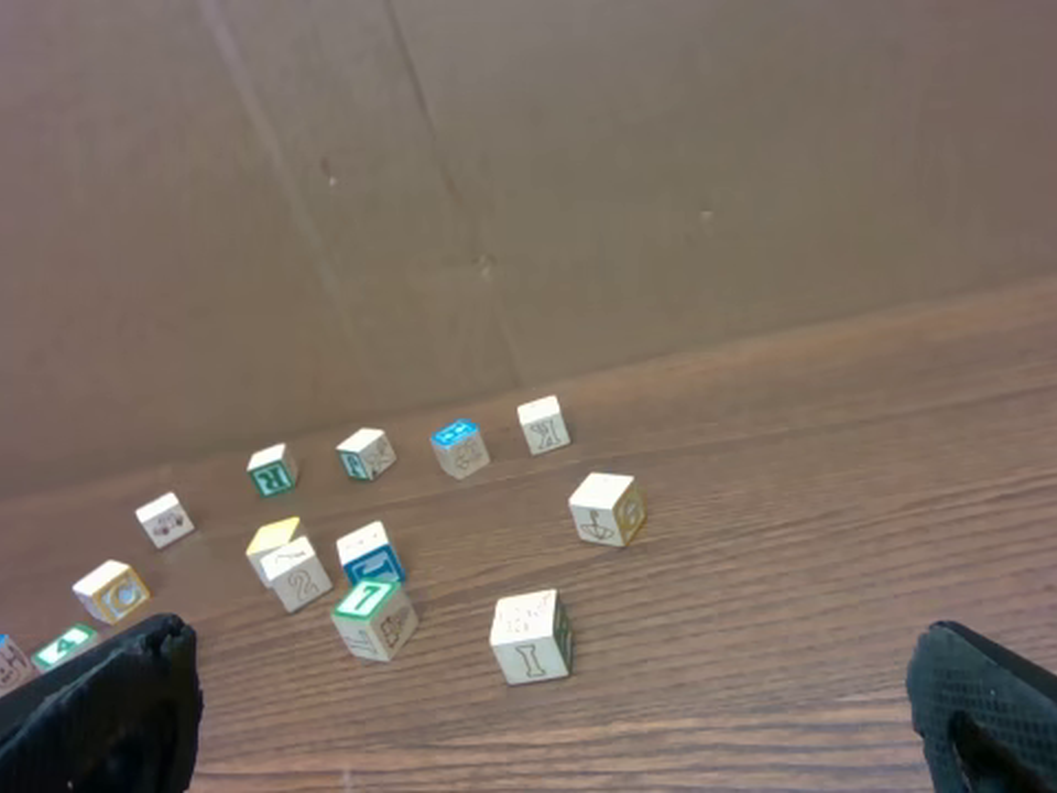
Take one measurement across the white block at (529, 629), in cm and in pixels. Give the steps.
Physical size ≈ 3.8 cm
Opposite edges: (523, 596), (538, 679)
Size in pixels = √((538 − 523)² + (679 − 596)²) = 84 px
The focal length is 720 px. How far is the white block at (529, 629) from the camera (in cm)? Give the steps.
Depth = focal length × physical size / size in pixels = 720 × 3.8 / 84 = 32.6 cm
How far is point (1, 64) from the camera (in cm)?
59.4
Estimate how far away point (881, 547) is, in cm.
35.3
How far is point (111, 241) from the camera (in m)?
0.659
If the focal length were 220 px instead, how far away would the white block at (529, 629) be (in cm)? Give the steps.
Depth = focal length × physical size / size in pixels = 220 × 3.8 / 84 = 10.0 cm
